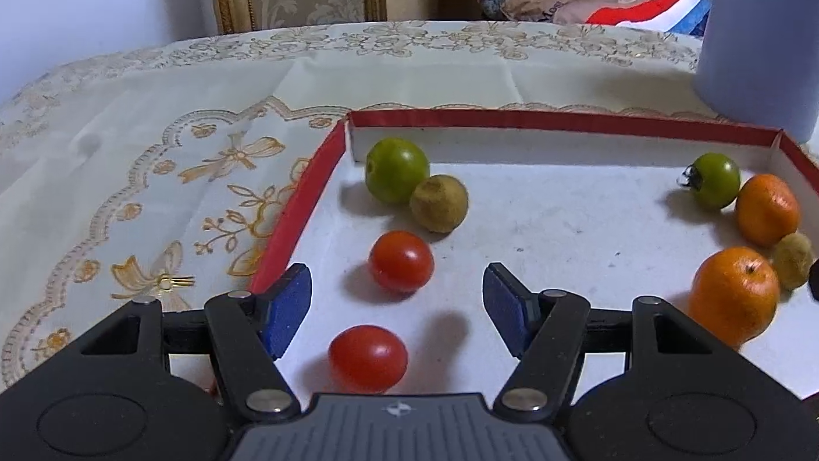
Prompt: How wide must the gripper open to fit around the green tomato @ (396, 165), in millimeters?
Response: about 30 mm

Prompt: Camera-wise, the green tomato @ (396, 165) or the red cherry tomato @ (367, 360), which is closer?
Response: the red cherry tomato

